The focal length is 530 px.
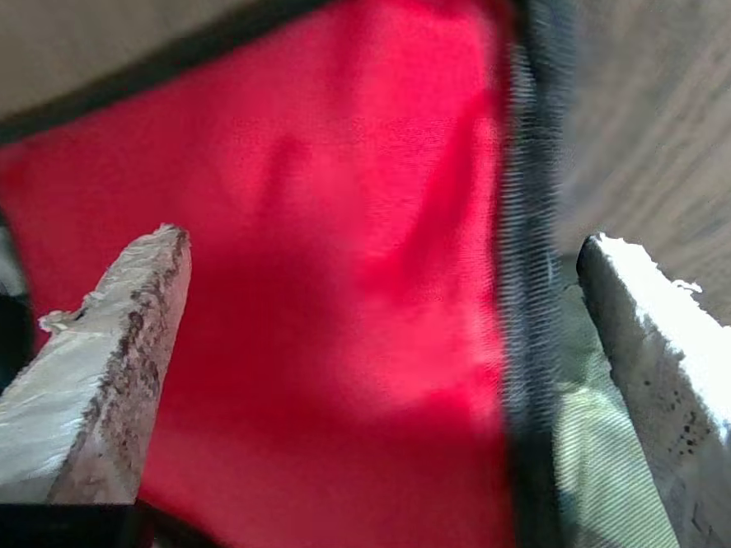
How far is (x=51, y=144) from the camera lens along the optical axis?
9.02 inches

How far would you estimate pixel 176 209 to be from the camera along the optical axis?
0.233m

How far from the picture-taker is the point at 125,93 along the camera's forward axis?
7.49 inches

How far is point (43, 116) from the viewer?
0.707ft

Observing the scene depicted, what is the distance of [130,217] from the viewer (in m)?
0.249

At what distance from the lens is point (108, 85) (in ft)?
0.616

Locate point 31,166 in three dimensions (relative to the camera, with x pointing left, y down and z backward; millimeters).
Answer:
(159, -51, -246)

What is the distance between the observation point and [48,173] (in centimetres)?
24.6

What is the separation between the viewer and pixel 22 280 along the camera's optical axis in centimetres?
32.2

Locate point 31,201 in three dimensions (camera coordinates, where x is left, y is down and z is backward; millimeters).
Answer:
(173, -37, -267)

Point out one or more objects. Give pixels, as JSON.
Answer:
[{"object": "red lid", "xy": [322, 274]}]
